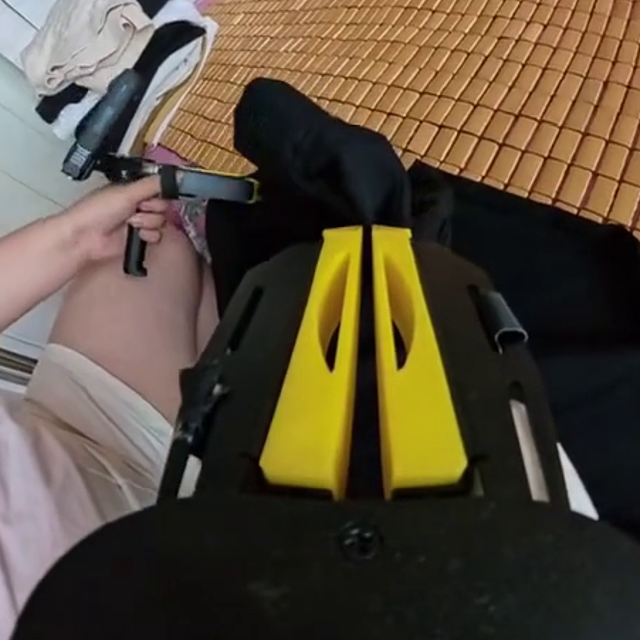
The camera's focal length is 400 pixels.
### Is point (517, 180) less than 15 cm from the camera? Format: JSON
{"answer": false}

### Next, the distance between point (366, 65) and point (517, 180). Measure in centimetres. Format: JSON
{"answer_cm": 30.4}

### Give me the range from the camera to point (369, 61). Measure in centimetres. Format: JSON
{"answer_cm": 49.4}

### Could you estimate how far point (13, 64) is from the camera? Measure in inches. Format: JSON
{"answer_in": 33.7}

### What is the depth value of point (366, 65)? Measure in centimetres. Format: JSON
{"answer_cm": 49.3}

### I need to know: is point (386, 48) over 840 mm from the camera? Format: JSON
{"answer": false}

